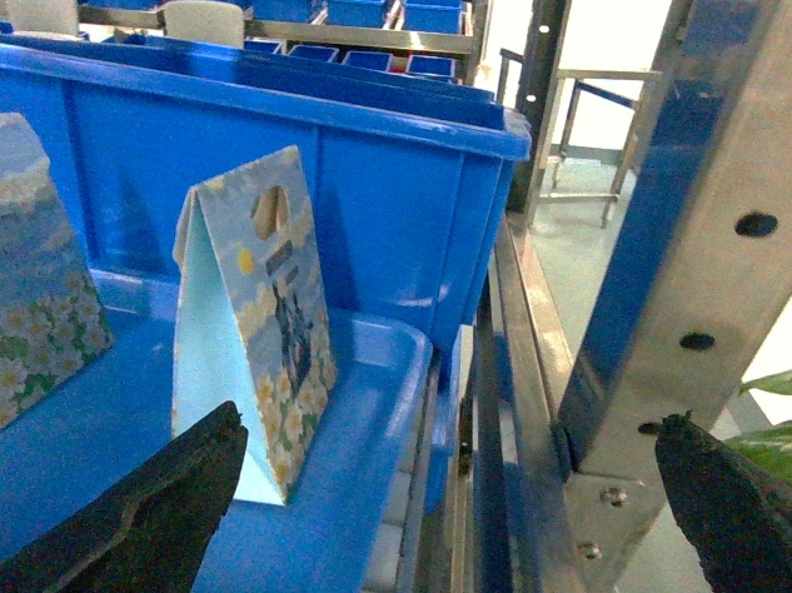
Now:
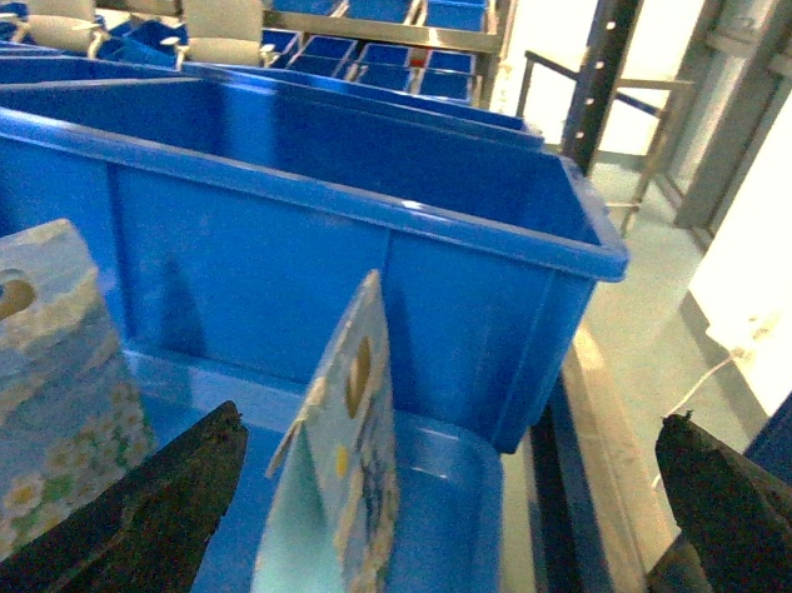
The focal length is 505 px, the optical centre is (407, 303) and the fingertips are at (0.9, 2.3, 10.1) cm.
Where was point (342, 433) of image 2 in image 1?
[246, 240]
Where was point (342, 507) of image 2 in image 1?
[246, 300]
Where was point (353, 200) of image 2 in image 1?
[282, 100]
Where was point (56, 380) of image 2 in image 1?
[11, 251]
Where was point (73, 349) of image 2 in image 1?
[27, 228]
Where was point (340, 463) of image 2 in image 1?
[244, 262]
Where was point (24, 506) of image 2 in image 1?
out of view
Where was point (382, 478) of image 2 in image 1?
[306, 332]
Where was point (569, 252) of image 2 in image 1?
[474, 134]
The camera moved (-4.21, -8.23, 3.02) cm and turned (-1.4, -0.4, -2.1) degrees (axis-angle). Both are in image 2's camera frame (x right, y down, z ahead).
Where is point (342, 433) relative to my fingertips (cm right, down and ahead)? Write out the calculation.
Same point in image 1: (246, 240)
Lens distortion: small
Without the rotation = (246, 240) rotated by (1.4, 0.4, 2.1) degrees = (252, 222)
Shift in y = 222 - 433 = -211 px
Pixels from centre = 222 - 303 = -81 px
Depth = (focal length · move down - pixels from centre · move ahead) / shift = (505 · (-8.23) - (-81) · 3.02) / (-211) = (-4156.15 - (-244.62)) / (-211) = -3911.53 / (-211) = 18.5 cm
Right of the camera = (x - centre x) · depth / focal length = (342 - 407) · 18.5 / 505 = -2.4 cm
Down from the camera = (y - centre y) · depth / focal length = (433 - 303) · 18.5 / 505 = 4.8 cm
Offset = (right, down, depth) - fingertips = (-2.4, 4.8, 18.5) - (0.9, 2.3, 10.1) = (-3.3, 2.5, 8.4) cm
Is that point where the fingertips would close? no
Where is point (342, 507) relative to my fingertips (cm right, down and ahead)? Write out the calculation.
Same point in image 1: (246, 300)
Lens distortion: small
Without the rotation = (246, 300) rotated by (1.4, 0.4, 2.1) degrees = (250, 282)
Shift in y = 282 - 507 = -225 px
Pixels from centre = 282 - 303 = -21 px
Depth = (focal length · move down - pixels from centre · move ahead) / shift = (505 · (-8.23) - (-21) · 3.02) / (-225) = (-4156.15 - (-63.42)) / (-225) = -4092.73 / (-225) = 18.2 cm
Right of the camera = (x - centre x) · depth / focal length = (342 - 407) · 18.2 / 505 = -2.3 cm
Down from the camera = (y - centre y) · depth / focal length = (507 - 303) · 18.2 / 505 = 7.4 cm
Offset = (right, down, depth) - fingertips = (-2.3, 7.4, 18.2) - (0.9, 2.3, 10.1) = (-3.2, 5.1, 8.1) cm
Is that point where the fingertips would close? no
